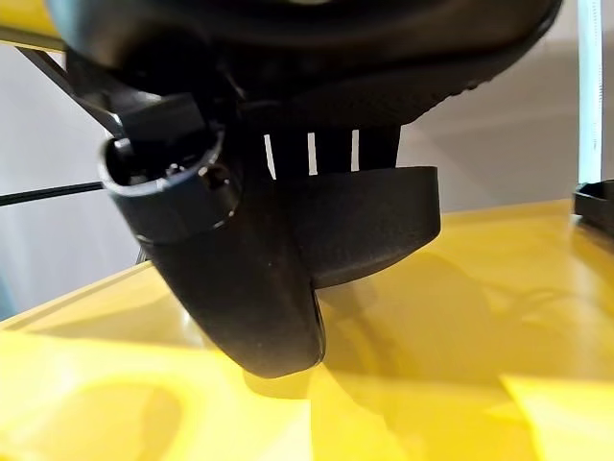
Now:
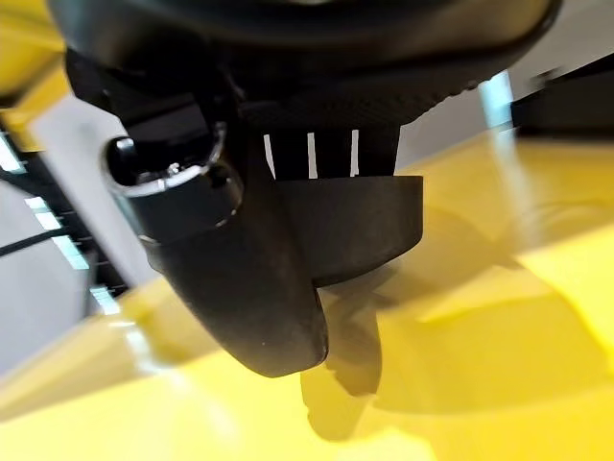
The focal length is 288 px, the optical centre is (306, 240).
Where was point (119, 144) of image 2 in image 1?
on the gripper
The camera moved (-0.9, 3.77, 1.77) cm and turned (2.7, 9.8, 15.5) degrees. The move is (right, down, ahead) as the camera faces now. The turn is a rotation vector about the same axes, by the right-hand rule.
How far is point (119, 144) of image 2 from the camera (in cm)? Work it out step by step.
Same point in image 1: it moves with the camera, so can't triangulate
Depth ~ 5.3 cm
